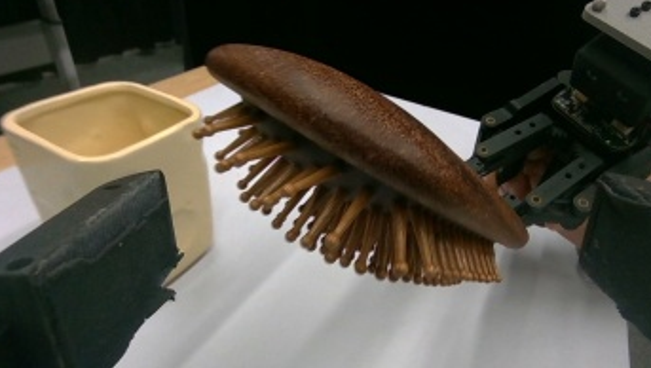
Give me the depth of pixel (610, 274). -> 7.5 centimetres
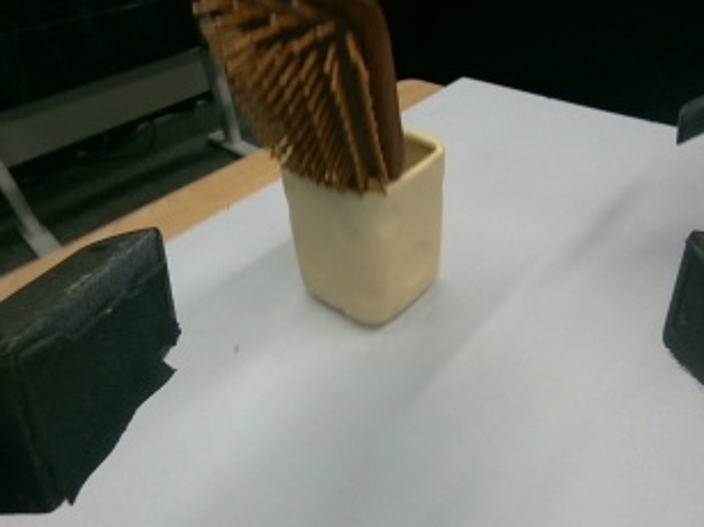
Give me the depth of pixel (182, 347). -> 34.1 centimetres
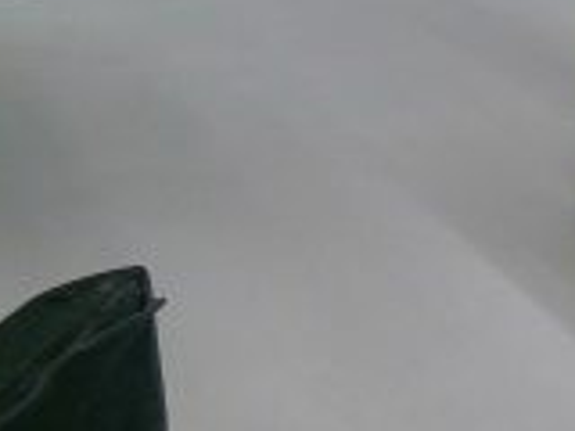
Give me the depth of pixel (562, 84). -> 38.5 centimetres
